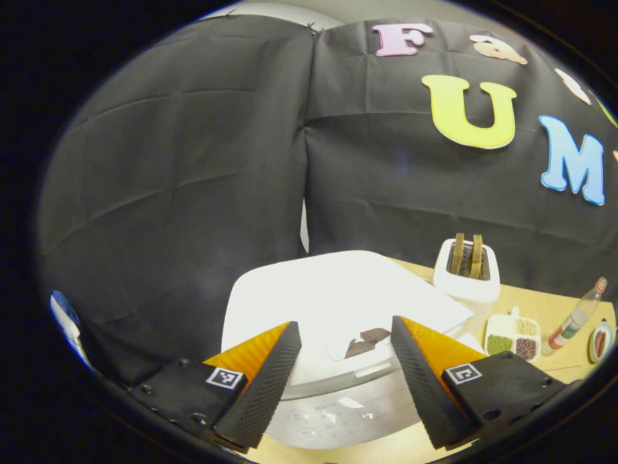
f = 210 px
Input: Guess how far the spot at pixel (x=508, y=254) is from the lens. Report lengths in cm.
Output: Close to 37.8 cm.
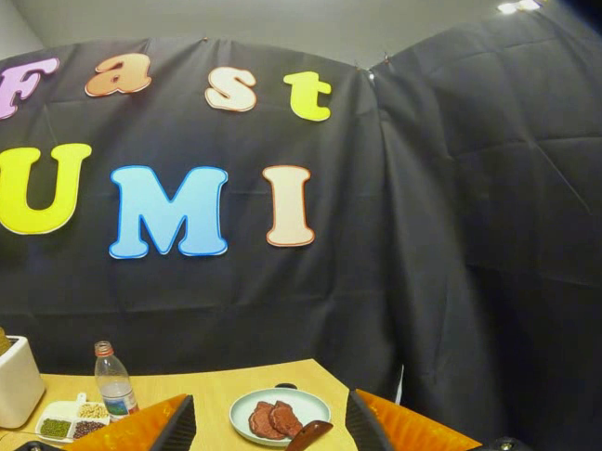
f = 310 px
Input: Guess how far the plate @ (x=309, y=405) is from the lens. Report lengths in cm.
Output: Close to 50.8 cm.
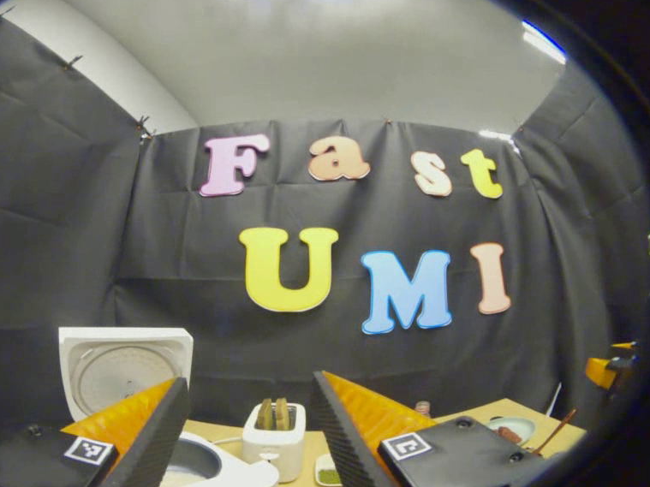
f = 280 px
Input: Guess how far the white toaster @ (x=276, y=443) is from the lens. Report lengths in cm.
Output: Close to 40.6 cm.
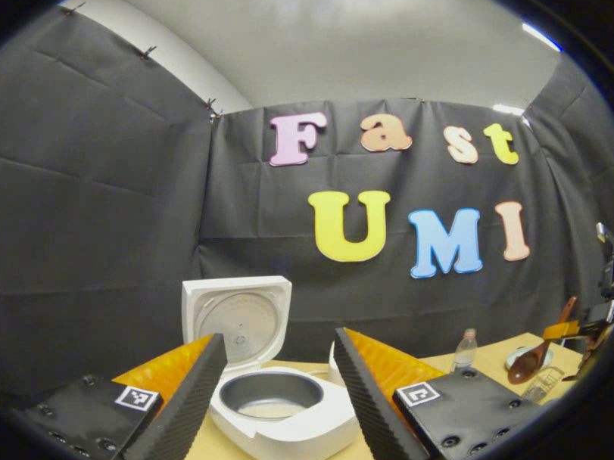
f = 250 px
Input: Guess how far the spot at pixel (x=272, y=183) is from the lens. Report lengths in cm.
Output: Close to 111.4 cm.
